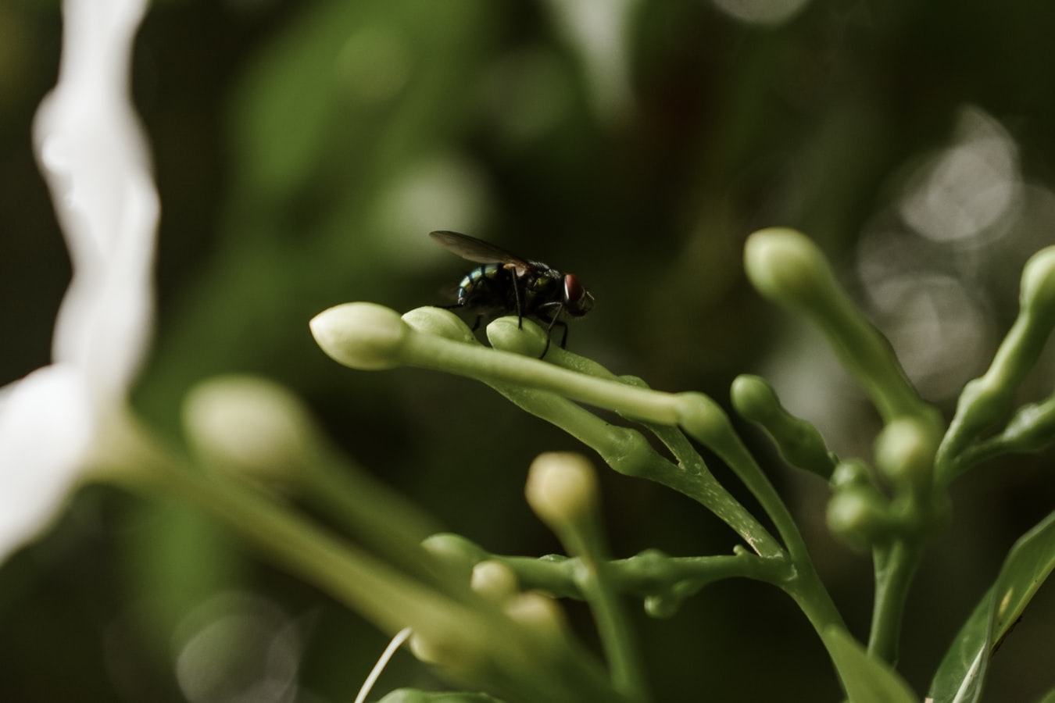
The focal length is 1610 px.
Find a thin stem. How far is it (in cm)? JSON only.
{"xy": [892, 597], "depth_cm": 10.3}
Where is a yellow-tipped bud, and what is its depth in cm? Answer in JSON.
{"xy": [250, 427], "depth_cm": 8.4}
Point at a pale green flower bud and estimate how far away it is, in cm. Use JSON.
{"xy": [832, 316], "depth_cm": 9.9}
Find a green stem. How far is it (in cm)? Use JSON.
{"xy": [645, 462], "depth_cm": 11.3}
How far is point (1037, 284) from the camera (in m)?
0.11
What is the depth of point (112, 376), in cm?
8.3
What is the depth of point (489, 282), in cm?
16.6
